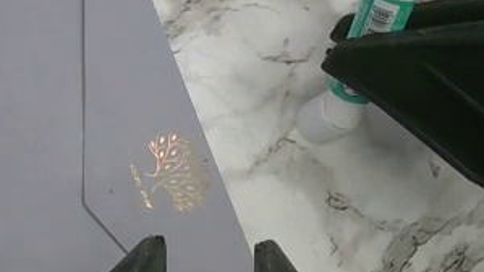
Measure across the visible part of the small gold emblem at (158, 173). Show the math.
Actual size: about 3.3 cm
Edges: (131, 173), (209, 173)
Apparent size = 209 - 131 = 78 px
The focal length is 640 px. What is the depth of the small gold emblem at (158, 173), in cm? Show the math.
Depth = focal length * actual size / apparent size = 640 * 3.3 / 78 = 27.1 cm
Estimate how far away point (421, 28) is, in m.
0.26
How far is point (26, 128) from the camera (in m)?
0.23
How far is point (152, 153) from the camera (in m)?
0.25
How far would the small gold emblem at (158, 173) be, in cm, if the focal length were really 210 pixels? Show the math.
Depth = focal length * actual size / apparent size = 210 * 3.3 / 78 = 8.9 cm
